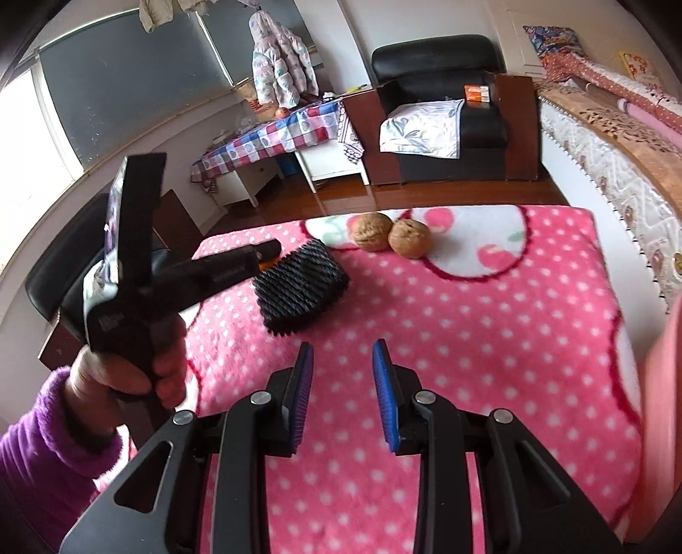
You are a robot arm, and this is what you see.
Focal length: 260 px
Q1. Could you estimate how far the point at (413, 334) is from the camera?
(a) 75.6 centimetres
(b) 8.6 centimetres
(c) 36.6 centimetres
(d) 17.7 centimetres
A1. d

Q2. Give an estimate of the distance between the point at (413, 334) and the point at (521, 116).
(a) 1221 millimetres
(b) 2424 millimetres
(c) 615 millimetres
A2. a

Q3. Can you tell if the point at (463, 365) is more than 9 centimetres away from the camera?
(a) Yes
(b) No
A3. a

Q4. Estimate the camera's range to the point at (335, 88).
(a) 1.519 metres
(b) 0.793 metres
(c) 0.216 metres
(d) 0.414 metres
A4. a

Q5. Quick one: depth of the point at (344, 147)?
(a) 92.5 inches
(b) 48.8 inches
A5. b

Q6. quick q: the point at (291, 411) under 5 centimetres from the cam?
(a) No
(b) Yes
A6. a

